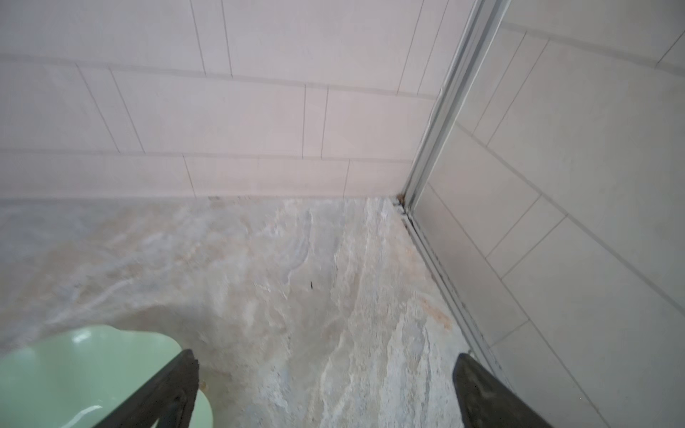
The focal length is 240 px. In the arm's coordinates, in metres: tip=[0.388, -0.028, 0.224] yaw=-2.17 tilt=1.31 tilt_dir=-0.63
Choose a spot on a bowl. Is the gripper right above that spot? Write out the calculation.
Bowl: pixel (74, 370)
Spot straight below the gripper: below the picture
Error right in the picture: about -0.218 m
Error up in the picture: about 0.045 m
Picture right, in the arm's axes = (cos(yaw), sin(yaw)) = (cos(-2.17), sin(-2.17)) = (-0.564, -0.826)
Picture up, in the arm's axes = (-sin(yaw), cos(yaw)) = (0.826, -0.564)
Move = error right * picture right + error up * picture up = -0.218 * (-0.564, -0.826) + 0.045 * (0.826, -0.564) = (0.160, 0.155) m
Target = tip + move = (0.388, -0.028) + (0.160, 0.155) = (0.548, 0.127) m
Length of the move = sqrt(0.160^2 + 0.155^2) = 0.223 m
Lined up (within 0.02 m)? 0.223 >= 0.02, so no
